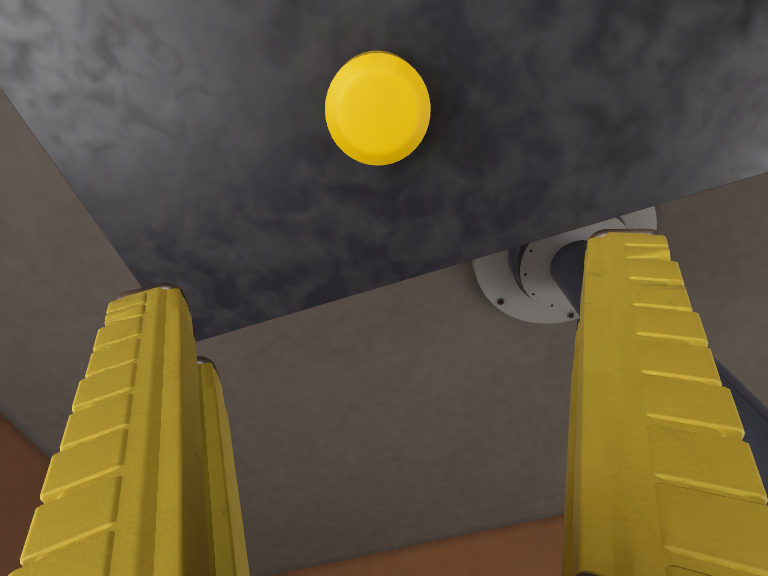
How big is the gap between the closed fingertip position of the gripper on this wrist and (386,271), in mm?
402

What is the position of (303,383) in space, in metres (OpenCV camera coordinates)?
(-0.297, 0.352, 1.628)

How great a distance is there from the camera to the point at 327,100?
39.5cm

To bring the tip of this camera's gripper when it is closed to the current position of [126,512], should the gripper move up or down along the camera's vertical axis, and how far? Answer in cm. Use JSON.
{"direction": "down", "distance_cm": 2.7}

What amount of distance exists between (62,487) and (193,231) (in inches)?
18.97

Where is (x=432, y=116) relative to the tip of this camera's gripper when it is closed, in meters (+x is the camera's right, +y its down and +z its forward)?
(0.049, -0.186, 0.310)

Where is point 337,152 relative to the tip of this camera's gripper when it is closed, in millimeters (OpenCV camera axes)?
(-51, -154, 326)

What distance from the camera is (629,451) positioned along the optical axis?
67 mm

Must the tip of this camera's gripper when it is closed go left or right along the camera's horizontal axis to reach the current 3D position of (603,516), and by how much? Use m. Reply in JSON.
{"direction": "right", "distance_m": 0.029}

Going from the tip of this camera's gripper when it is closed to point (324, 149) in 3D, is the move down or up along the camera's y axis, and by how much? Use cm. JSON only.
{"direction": "up", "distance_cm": 15.6}

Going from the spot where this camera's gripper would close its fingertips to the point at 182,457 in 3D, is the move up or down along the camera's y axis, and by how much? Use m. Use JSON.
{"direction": "down", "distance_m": 0.022}

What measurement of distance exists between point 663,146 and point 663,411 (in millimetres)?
511

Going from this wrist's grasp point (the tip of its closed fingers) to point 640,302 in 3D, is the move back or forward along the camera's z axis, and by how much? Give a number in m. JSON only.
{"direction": "back", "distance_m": 0.050}

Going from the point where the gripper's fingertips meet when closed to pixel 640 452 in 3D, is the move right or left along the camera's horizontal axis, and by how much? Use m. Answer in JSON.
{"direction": "right", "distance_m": 0.038}

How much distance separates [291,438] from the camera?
1774 millimetres

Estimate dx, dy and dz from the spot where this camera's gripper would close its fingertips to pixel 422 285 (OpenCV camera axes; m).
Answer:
(0.124, -0.016, 1.281)

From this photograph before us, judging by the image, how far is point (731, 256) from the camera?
1.40 m

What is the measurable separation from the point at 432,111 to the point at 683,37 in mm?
248

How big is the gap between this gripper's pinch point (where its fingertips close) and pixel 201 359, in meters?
0.07

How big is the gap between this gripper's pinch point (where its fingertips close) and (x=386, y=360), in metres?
1.46
